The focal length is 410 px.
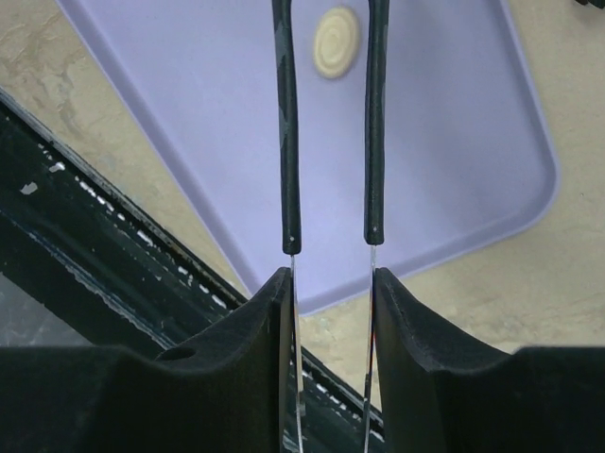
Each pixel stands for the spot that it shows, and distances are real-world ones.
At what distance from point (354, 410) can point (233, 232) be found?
183 mm

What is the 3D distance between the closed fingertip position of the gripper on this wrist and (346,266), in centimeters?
14.3

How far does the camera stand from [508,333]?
29.4cm

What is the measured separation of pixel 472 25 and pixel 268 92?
123 millimetres

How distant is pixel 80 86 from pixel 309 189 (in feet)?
0.526

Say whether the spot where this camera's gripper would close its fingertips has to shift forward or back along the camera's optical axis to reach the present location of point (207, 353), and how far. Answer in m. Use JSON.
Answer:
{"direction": "back", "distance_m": 0.074}

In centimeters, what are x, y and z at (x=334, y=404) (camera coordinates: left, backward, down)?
(-2.7, -34.2, 15.0)

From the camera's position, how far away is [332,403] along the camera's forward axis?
0.341 m

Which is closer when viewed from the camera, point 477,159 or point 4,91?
point 477,159

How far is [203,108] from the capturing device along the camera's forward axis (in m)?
0.265

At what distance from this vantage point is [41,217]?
314 millimetres

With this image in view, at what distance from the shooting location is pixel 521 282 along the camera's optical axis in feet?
0.909

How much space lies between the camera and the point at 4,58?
0.910 ft

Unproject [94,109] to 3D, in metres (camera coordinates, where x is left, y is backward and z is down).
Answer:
(0.135, -0.280, -0.077)

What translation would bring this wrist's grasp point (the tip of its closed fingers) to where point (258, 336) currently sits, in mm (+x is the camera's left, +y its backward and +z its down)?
(21, 64, 5)

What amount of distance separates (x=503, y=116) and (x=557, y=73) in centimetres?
3.8

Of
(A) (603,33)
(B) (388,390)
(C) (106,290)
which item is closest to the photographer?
(B) (388,390)

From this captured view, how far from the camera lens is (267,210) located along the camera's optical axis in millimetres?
284

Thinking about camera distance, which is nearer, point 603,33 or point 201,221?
point 603,33

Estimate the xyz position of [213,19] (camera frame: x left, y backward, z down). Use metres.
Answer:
(0.051, -0.244, -0.120)

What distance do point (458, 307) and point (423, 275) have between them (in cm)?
3.8

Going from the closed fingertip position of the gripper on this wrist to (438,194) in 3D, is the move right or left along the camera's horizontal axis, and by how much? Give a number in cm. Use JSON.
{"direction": "right", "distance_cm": 7.6}

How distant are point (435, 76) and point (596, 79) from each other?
0.093 metres

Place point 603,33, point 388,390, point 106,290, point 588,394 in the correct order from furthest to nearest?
point 106,290 > point 603,33 > point 388,390 > point 588,394

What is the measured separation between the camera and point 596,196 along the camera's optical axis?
247 millimetres

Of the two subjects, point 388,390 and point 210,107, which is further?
point 210,107

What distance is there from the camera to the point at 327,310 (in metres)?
0.311
